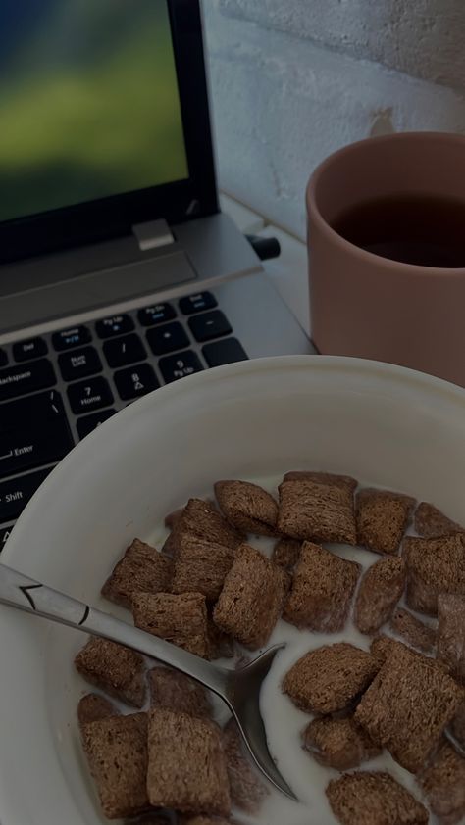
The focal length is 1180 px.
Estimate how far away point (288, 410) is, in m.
0.301
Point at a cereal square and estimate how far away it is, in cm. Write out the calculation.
Pixel: (186, 764)
Opposite edges: (163, 710), (208, 814)
Apparent size = √((208 - 163)² + (814 - 710)²) = 113 px
Physical size ≈ 2.5 cm
Depth = focal length · physical size / apparent size = 1180 · 2.5 / 113 = 26.1 cm
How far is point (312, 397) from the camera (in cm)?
29.6
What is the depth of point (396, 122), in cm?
36.4
